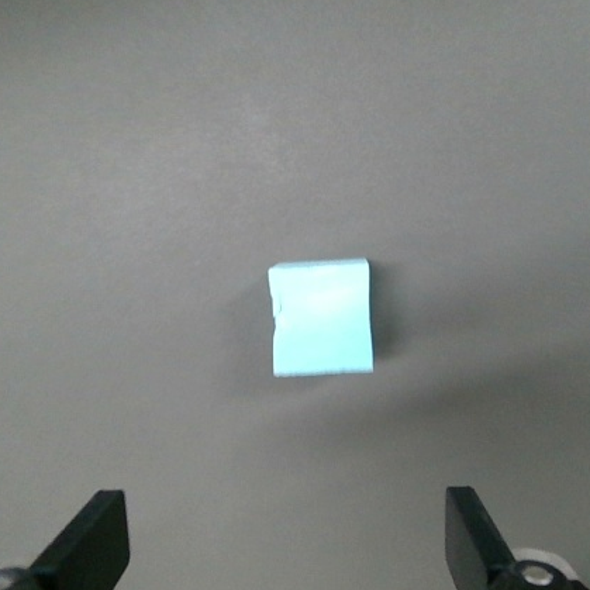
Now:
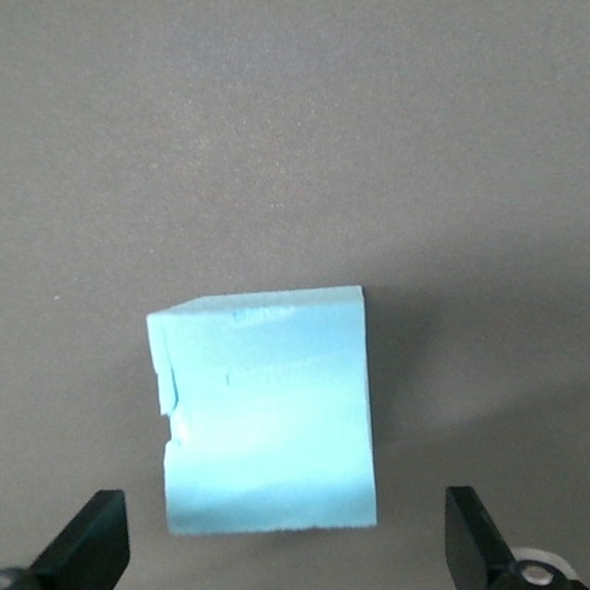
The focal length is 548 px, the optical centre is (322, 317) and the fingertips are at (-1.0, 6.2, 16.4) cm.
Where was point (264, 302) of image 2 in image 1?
[320, 264]
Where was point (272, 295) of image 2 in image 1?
[321, 261]
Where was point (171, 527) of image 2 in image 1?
[277, 373]
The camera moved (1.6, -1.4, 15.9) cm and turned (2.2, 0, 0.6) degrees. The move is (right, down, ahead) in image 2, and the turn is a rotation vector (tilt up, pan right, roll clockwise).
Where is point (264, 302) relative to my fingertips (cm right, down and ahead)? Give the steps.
Same point in image 1: (320, 264)
Lens distortion: small
Corrected for the turn = (320, 264) rotated by (-2.2, 0, -0.6) degrees = (320, 285)
Parallax in x = 320 - 264 = 56 px
Pixels from centre = 320 - 322 = -2 px
Depth = (focal length * move right - pixels from centre * move ahead) / parallax = (548 * 1.6 - (-2) * 15.9) / 56 = (876.8 - (-31.8)) / 56 = 908.6 / 56 = 16.2 cm
Right of the camera = (x - centre x) * depth / focal length = (264 - 322) * 16.2 / 548 = -1.7 cm
Down from the camera = (y - centre y) * depth / focal length = (302 - 317) * 16.2 / 548 = -0.4 cm
From the fingertips = (right, down, depth) - fingertips = (-1.7, -0.4, 16.2) - (-1.0, 6.2, 16.4) = (-0.7, -6.6, -0.2) cm
Between the fingers? no
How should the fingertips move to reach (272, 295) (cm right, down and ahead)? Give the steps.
Same point in image 1: (321, 261)
Lens distortion: small
Corrected for the turn = (321, 261) rotated by (-2.2, 0, -0.6) degrees = (321, 282)
Parallax in x = 321 - 272 = 49 px
Pixels from centre = 321 - 322 = -1 px
Depth = (focal length * move right - pixels from centre * move ahead) / parallax = (548 * 1.6 - (-1) * 15.9) / 49 = (876.8 - (-15.9)) / 49 = 892.7 / 49 = 18.2 cm
Right of the camera = (x - centre x) * depth / focal length = (272 - 322) * 18.2 / 548 = -1.7 cm
Down from the camera = (y - centre y) * depth / focal length = (295 - 317) * 18.2 / 548 = -0.7 cm
From the fingertips = (right, down, depth) - fingertips = (-1.7, -0.7, 18.2) - (-1.0, 6.2, 16.4) = (-0.7, -6.9, 1.8) cm
Between the fingers? no
